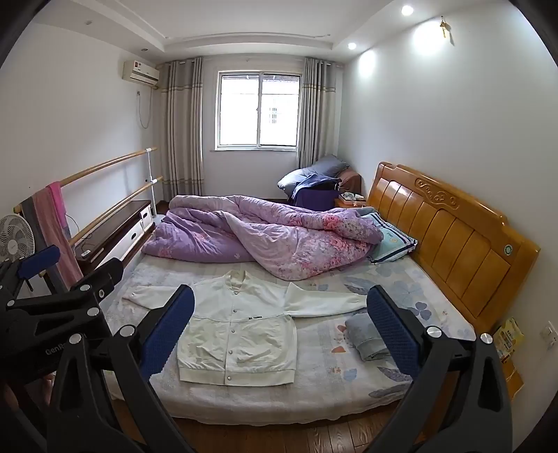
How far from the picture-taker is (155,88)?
2353mm

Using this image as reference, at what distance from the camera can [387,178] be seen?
1726 millimetres

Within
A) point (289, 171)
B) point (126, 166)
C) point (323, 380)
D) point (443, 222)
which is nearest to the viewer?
point (323, 380)

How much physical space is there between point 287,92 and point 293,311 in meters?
3.138

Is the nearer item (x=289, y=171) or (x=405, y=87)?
(x=405, y=87)

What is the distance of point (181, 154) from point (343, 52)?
2795mm

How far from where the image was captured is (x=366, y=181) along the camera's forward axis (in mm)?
2321

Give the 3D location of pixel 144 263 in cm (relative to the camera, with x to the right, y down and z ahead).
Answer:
(-81.9, 22.0, 111.8)

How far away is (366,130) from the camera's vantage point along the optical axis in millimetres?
2226

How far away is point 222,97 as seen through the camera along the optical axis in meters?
2.798

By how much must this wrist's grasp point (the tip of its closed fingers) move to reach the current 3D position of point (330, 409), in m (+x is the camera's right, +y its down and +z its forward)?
(0.173, 0.579, 0.387)

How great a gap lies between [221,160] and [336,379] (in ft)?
10.416

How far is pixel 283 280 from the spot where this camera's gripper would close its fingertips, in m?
1.017

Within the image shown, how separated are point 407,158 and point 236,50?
8.586ft

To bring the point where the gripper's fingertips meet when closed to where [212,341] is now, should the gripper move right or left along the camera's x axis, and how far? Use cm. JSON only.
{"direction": "left", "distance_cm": 25.2}

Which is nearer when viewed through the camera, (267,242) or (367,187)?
(267,242)

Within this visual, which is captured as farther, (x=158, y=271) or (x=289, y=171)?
(x=289, y=171)

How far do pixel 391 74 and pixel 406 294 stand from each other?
196.2 cm

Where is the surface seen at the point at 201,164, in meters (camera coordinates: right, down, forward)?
(-1.186, -0.954, 3.069)

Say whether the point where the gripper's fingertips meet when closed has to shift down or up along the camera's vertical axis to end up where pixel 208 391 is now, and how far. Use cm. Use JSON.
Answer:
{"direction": "down", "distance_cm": 50.5}

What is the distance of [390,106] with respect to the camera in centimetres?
164.5

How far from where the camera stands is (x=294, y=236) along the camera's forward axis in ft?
4.184

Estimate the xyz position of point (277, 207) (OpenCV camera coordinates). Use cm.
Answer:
(-1.3, -14.8, 159.1)

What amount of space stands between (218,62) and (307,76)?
135.7 centimetres

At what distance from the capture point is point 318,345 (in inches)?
29.02

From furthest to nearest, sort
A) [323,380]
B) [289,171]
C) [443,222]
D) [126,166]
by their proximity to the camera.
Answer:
[289,171] > [126,166] > [443,222] > [323,380]

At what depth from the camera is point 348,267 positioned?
4.039ft
